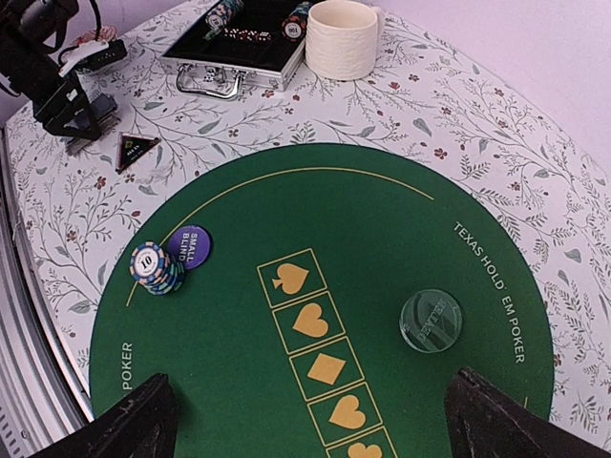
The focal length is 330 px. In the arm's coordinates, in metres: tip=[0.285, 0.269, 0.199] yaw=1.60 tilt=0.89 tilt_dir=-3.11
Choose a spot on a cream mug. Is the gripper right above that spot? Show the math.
Cream mug: pixel (334, 57)
Spot straight below the gripper: (312, 381)
Offset right in the picture ~ 0.039 m
Offset up in the picture ~ 0.370 m
Picture right, in the arm's axes = (cos(yaw), sin(yaw)) = (cos(1.60), sin(1.60)) = (-0.029, 1.000)
Picture up, in the arm's axes = (-sin(yaw), cos(yaw)) = (-1.000, -0.029)
Move = offset right * picture right + offset up * picture up = 0.039 * (-0.029, 1.000) + 0.370 * (-1.000, -0.029) = (-0.371, 0.028) m
New position = tip + move = (0.285, 0.269) + (-0.371, 0.028) = (-0.086, 0.297) m
Length of the move = sqrt((-0.371)**2 + 0.028**2) = 0.372 m
Lined up (within 0.02 m)? 0.372 >= 0.02, so no
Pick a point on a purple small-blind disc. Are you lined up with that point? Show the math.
Purple small-blind disc: pixel (189, 245)
Spot straight below the gripper: (312, 381)
Offset right in the picture ~ -0.120 m
Offset up in the picture ~ 0.129 m
Picture right, in the arm's axes = (cos(yaw), sin(yaw)) = (cos(1.60), sin(1.60)) = (-0.029, 1.000)
Picture up, in the arm's axes = (-sin(yaw), cos(yaw)) = (-1.000, -0.029)
Move = offset right * picture right + offset up * picture up = -0.120 * (-0.029, 1.000) + 0.129 * (-1.000, -0.029) = (-0.126, -0.124) m
New position = tip + move = (0.285, 0.269) + (-0.126, -0.124) = (0.159, 0.145) m
Length of the move = sqrt((-0.126)**2 + (-0.124)**2) = 0.177 m
Lined up (within 0.02 m)? 0.177 >= 0.02, so no
